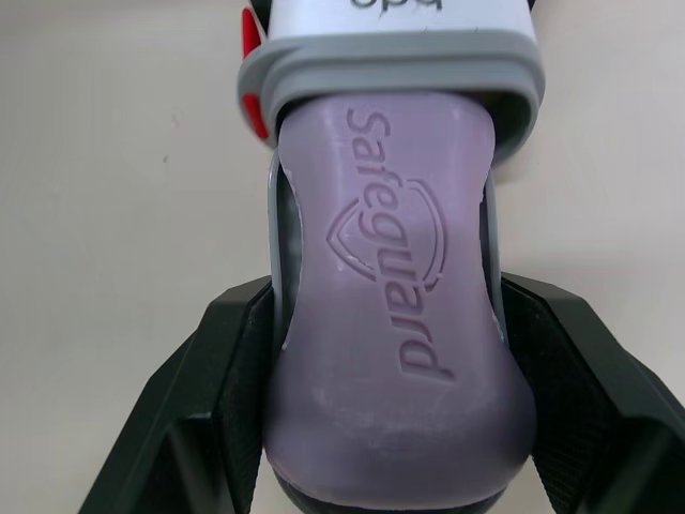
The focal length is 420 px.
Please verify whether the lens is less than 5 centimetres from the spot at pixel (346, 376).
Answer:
No
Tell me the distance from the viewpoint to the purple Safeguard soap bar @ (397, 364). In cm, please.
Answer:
About 6.7 centimetres
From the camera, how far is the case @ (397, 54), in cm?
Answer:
About 7.8 centimetres
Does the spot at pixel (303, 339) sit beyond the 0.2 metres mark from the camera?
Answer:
No
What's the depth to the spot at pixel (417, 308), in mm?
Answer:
About 69 millimetres
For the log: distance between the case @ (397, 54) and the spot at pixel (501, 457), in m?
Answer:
About 0.073 metres
